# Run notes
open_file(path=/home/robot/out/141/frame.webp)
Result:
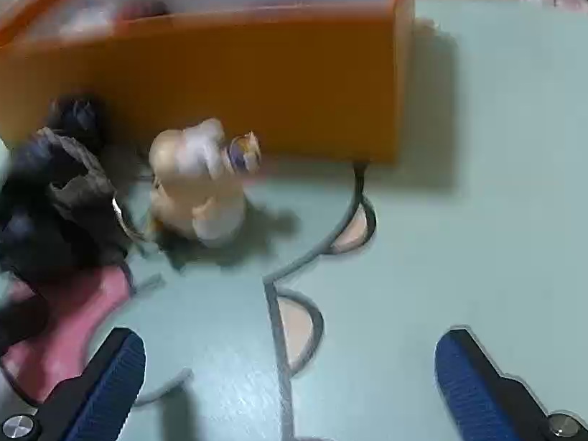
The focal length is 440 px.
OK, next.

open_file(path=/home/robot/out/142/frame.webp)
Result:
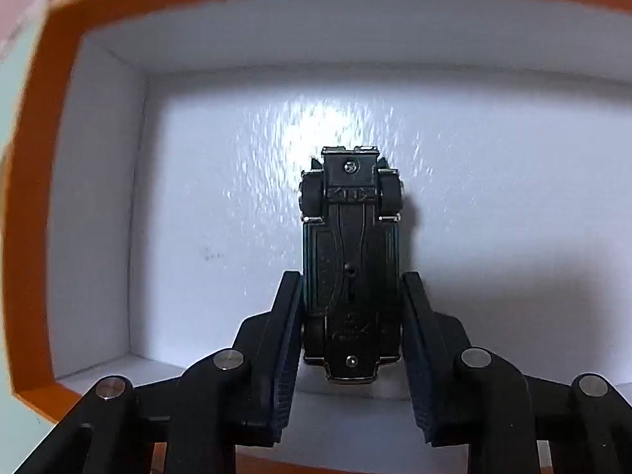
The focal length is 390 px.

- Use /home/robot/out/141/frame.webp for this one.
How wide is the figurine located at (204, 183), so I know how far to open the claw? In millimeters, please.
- about 31 millimeters
